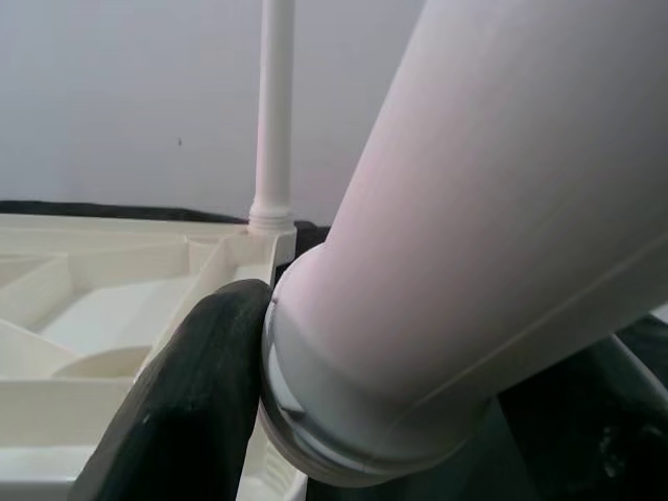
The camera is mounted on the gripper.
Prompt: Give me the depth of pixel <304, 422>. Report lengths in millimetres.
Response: Close to 68 mm.

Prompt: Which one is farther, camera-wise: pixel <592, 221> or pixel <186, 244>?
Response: Pixel <186, 244>, I'd say.

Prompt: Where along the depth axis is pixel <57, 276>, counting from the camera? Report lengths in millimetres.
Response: It's about 371 mm away.

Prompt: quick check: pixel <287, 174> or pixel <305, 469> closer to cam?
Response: Pixel <305, 469>.

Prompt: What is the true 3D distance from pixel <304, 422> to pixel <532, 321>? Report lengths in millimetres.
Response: Best guess: 39 mm.

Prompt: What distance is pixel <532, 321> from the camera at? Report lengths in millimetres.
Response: The depth is 55 mm.

